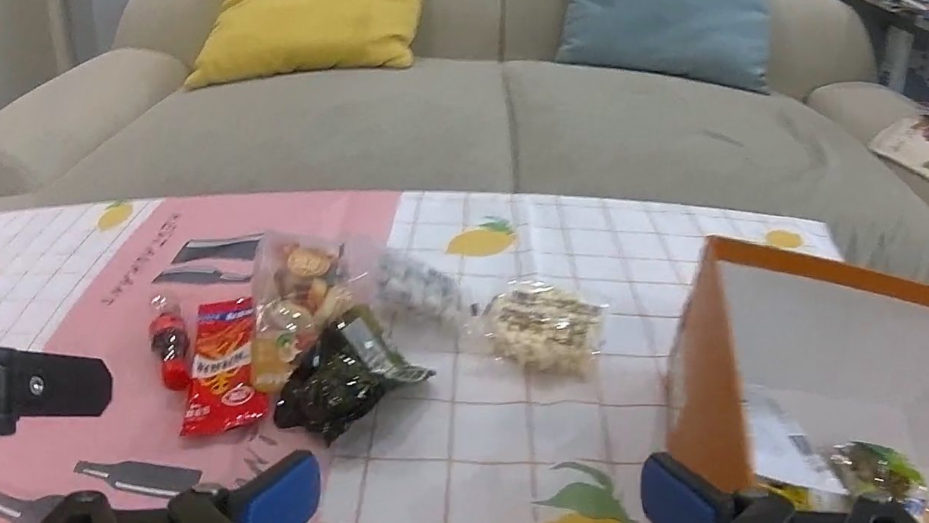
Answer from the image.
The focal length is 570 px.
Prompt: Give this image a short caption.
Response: Snacks on a lemon-print tablecloth

Prompt: Can you see whether the dark green pack at pixel [341, 386] or the open orange box at pixel [711, 375] is farther from the camera?
Response: dark green pack

Prompt: Any idea how far the snack pack at pixel [869, 469] is from the dark green pack at pixel [341, 386] in millimeters? Leave out the unit.
Response: 339

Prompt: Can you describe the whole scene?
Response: A table covered with a pink and white checked cloth printed with lemons and bottles holds a group of snack packets, including a red one, a dark green one and some clear bags. An open box with orange edges stands on the right with a few items inside. Behind the table is a beige sofa with a yellow cushion and a blue cushion.

Prompt: In three-dimensional space, how far apart are the open orange box at pixel [711, 375] and the small cola-shaped candy bottle at pixel [168, 348] in millimeters? Leave out the unit.
Response: 356

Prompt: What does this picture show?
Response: Several packaged snacks and an open box sit on a patterned tablecloth in front of a beige sofa, with parts of a gripper at the edge of the view.

